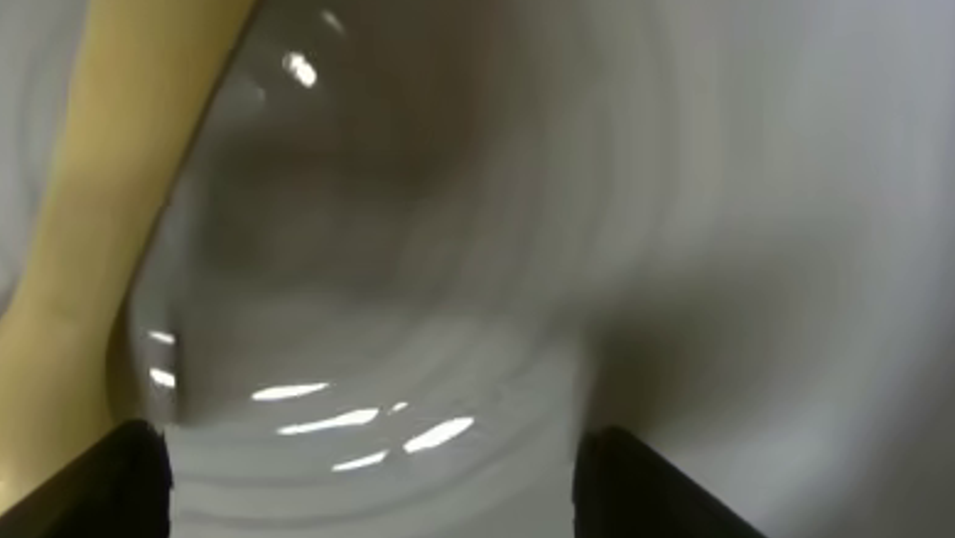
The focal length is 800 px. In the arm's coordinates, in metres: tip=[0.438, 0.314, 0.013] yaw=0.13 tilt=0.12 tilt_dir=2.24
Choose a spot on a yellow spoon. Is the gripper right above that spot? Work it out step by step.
Yellow spoon: at (180, 104)
Spot straight below the gripper: (370, 437)
Gap right in the picture: about -0.022 m
Gap up in the picture: about 0.043 m
Picture right, in the arm's axes = (cos(yaw), sin(yaw)) = (cos(0.13), sin(0.13)) = (0.992, 0.130)
Picture up, in the arm's axes = (-sin(yaw), cos(yaw)) = (-0.130, 0.992)
Move = gap right * picture right + gap up * picture up = -0.022 * (0.992, 0.130) + 0.043 * (-0.130, 0.992) = (-0.027, 0.040) m
Goal = tip + move = (0.438, 0.314) + (-0.027, 0.040) = (0.411, 0.354) m
Length of the move = sqrt((-0.027)^2 + 0.040^2) = 0.048 m
Lined up (within 0.02 m)? 0.048 >= 0.02, so no
